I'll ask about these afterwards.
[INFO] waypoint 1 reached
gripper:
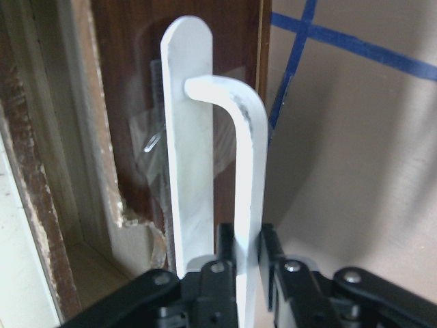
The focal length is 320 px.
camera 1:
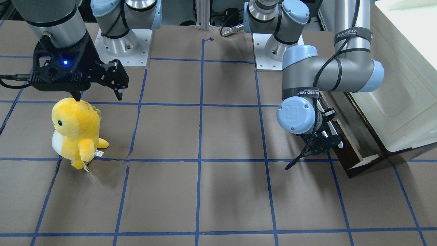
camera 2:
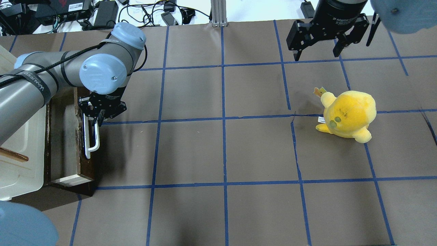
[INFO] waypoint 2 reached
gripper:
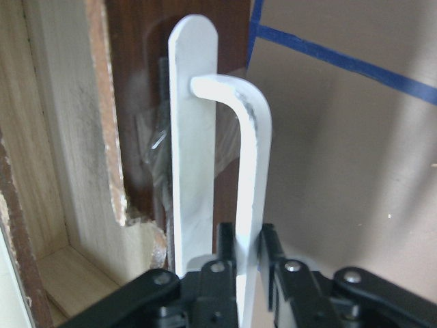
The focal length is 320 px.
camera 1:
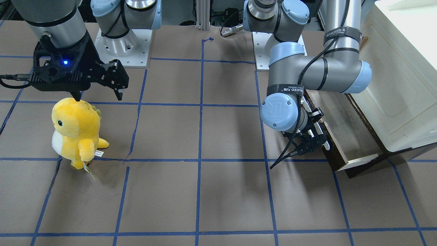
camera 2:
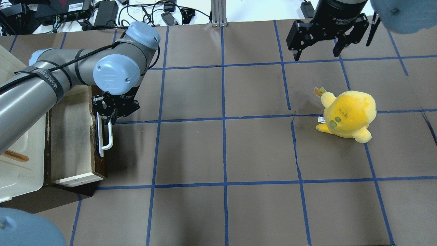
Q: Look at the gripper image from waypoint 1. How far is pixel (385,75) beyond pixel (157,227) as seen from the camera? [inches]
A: about 2.9 inches
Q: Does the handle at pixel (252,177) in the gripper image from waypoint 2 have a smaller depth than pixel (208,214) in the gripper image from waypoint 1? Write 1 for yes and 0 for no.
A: 1
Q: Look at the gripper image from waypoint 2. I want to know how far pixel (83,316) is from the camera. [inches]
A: about 3.4 inches
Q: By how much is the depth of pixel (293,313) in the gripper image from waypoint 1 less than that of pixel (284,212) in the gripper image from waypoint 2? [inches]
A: 9.2 inches
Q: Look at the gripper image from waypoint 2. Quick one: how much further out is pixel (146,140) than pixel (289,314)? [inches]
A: about 1.3 inches
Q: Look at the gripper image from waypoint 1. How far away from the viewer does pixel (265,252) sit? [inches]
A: about 4.9 inches
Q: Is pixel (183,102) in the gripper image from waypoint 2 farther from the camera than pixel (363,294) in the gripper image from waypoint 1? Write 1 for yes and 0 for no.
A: 1
